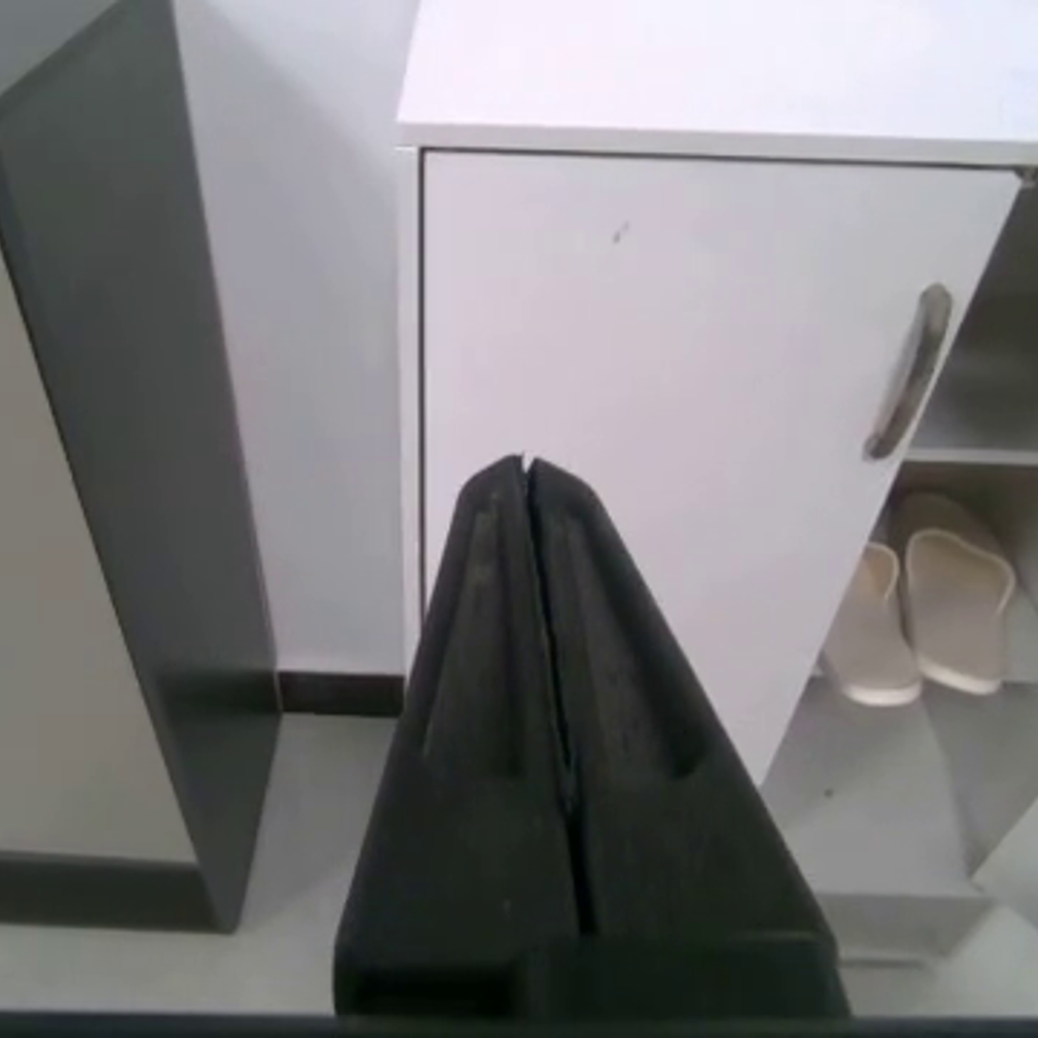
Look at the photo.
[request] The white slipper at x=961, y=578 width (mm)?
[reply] 90 millimeters
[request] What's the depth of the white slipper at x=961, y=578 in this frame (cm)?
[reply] 76.4 centimeters
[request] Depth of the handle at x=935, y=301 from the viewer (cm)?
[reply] 40.9 centimeters
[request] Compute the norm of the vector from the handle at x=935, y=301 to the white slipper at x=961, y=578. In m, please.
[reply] 0.431 meters
